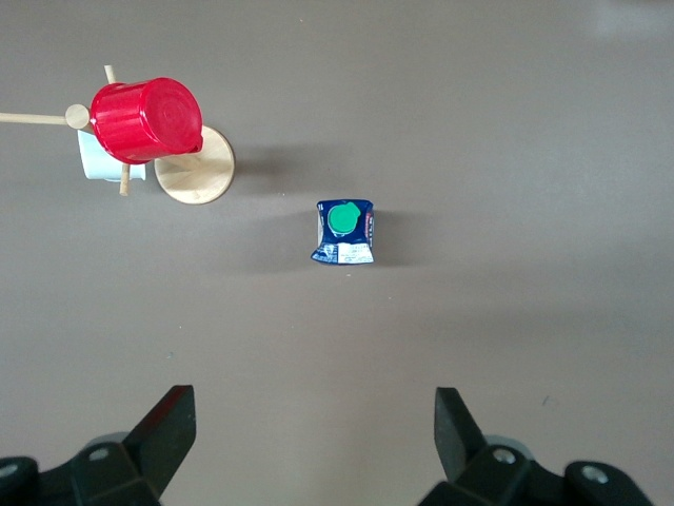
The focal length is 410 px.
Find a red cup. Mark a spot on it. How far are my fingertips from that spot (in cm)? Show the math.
Where the fingertips would meet: pixel (314, 412), depth ≈ 16.4 cm
Red cup: pixel (145, 120), depth ≈ 35.2 cm
Ahead = object depth - fingertip depth = 35.2 - 16.4 = 18.8 cm
Right of the fingertips ≈ -15.9 cm
Down from the fingertips ≈ -18.1 cm
Total distance = sqrt(ahead^2 + right^2 + down^2) = sqrt(18.8^2 + (-15.9)^2 + (-18.1)^2) = 30.6 cm
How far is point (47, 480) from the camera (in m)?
0.103
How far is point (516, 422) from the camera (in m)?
0.676
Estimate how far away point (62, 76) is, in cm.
64.1
